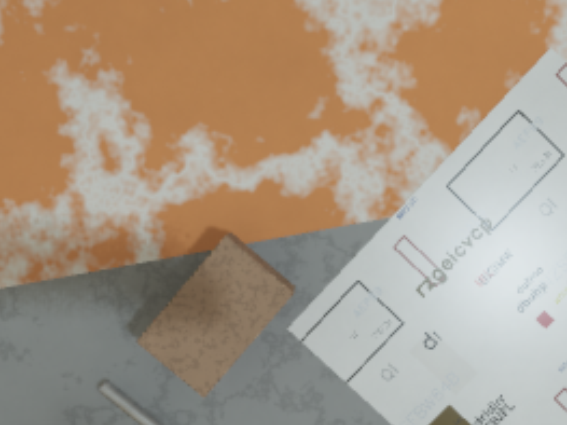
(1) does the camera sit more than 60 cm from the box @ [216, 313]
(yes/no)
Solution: No.
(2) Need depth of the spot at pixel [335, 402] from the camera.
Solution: 46.6 cm.
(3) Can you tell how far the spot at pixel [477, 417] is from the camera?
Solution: 46.4 cm.
